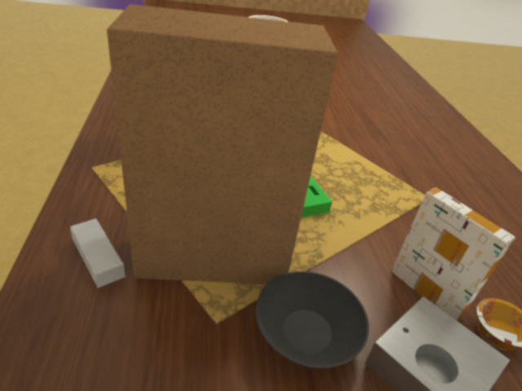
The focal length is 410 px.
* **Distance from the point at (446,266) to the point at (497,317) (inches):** 3.6
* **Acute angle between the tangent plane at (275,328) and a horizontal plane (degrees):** 37
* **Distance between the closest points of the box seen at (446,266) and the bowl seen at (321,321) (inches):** 3.5
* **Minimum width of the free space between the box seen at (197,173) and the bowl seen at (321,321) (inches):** 0.2
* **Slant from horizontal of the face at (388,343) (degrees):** 0
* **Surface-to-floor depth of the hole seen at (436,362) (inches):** 0.6
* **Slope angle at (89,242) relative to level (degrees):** 0
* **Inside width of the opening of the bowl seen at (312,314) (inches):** 4.1
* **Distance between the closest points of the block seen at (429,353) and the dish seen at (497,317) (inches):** 1.1
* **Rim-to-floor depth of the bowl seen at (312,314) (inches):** 1.0
